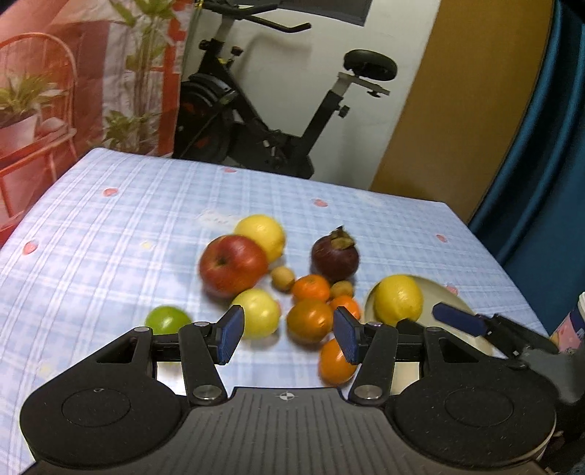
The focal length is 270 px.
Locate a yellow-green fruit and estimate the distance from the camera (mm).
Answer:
(258, 312), 206 mm

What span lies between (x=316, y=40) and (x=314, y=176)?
661 mm

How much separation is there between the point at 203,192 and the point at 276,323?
25.0 centimetres

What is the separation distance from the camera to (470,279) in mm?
390

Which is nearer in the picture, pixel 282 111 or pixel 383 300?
pixel 383 300

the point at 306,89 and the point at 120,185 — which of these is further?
the point at 306,89

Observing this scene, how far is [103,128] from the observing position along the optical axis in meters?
0.67

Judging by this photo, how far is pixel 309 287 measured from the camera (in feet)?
0.84

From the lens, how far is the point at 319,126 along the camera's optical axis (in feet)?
3.02

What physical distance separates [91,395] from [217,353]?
49 millimetres

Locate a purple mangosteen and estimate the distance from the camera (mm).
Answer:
[336,255], 280 mm

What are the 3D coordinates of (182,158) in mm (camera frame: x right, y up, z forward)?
(-489, 406, 1164)

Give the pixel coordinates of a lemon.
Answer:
[261, 235]

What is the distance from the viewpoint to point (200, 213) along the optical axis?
34.7cm

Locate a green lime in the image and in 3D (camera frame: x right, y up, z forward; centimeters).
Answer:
(166, 320), at (-8.5, -5.2, 17.5)

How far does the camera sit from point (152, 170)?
1.337 feet

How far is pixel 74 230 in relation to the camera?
262 mm

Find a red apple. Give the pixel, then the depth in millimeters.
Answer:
(234, 264), 223 millimeters

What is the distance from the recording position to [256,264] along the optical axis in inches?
9.03

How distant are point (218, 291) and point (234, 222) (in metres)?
0.14

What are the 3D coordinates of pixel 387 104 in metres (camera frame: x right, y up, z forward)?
(0.434, 0.617, 1.026)

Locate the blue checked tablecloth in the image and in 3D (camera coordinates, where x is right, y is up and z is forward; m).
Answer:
[109,234], at (-0.211, 0.014, 0.276)

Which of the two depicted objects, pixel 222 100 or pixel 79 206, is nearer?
pixel 79 206
